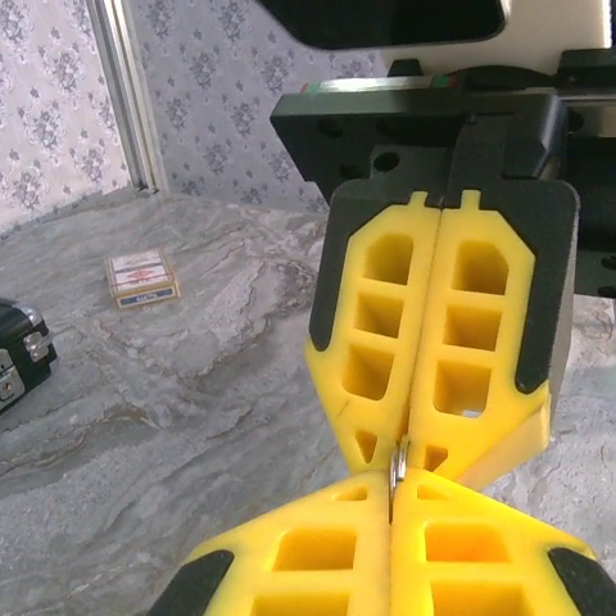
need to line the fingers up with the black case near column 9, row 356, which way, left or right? Left.
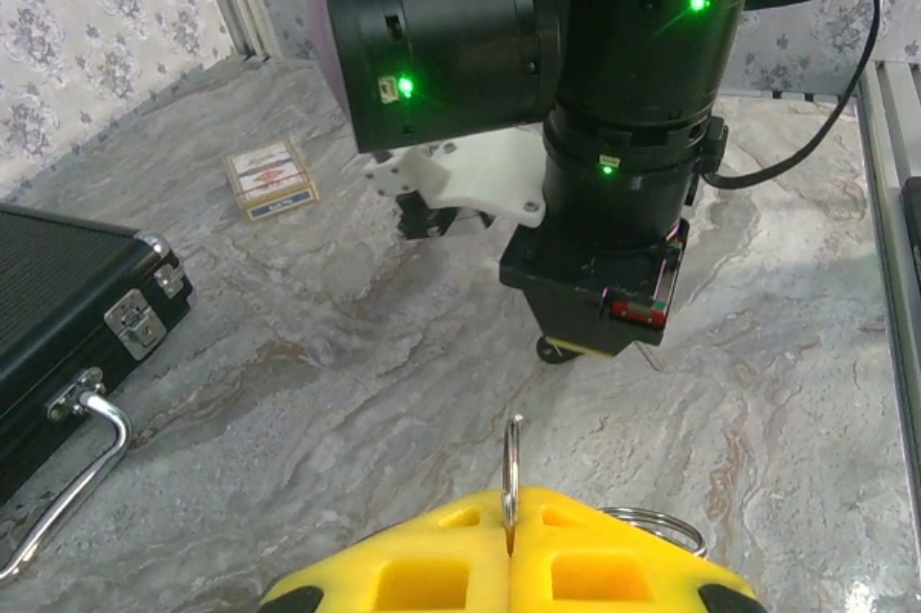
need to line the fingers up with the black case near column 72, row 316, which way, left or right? Left.
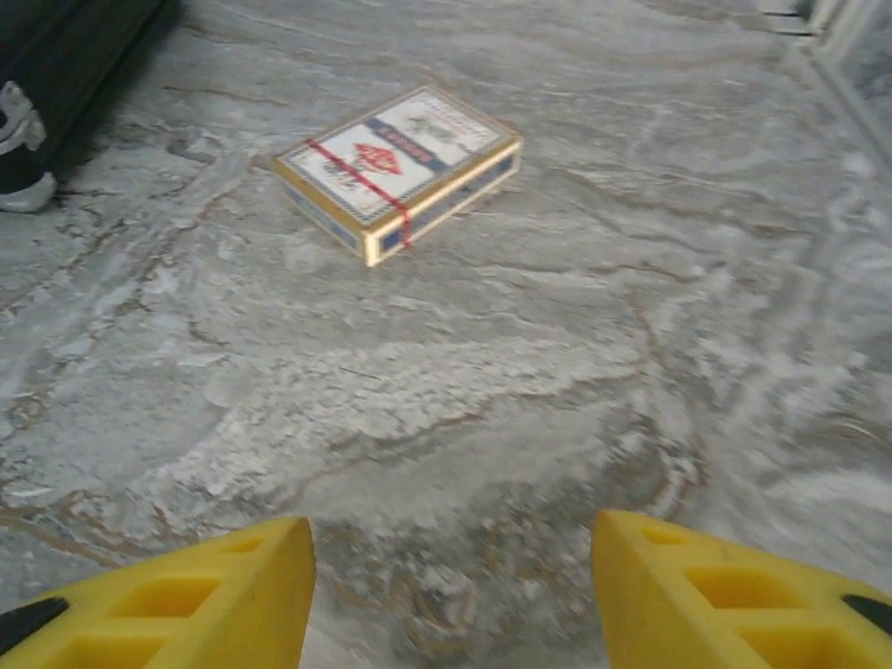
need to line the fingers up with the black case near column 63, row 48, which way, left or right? Left.
